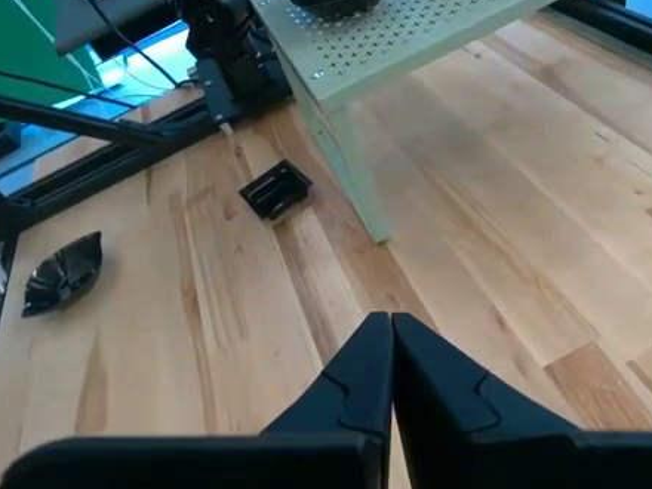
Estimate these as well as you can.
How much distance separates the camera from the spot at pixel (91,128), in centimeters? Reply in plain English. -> 59 centimetres, roughly.
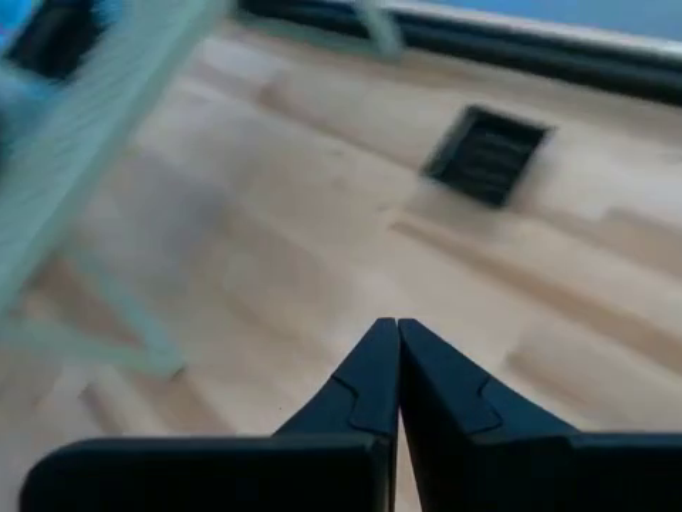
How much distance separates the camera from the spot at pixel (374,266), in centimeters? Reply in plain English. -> 32 centimetres, roughly.
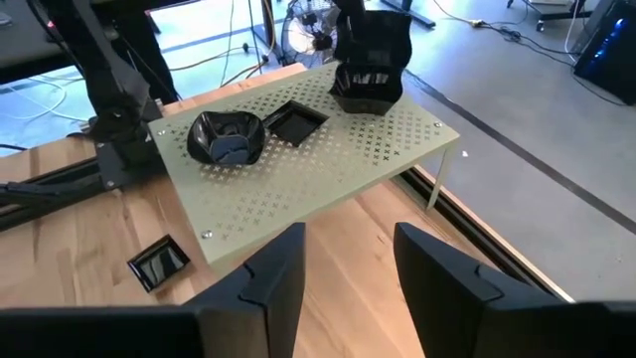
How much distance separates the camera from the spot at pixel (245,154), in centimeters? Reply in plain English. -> 35 centimetres, roughly.
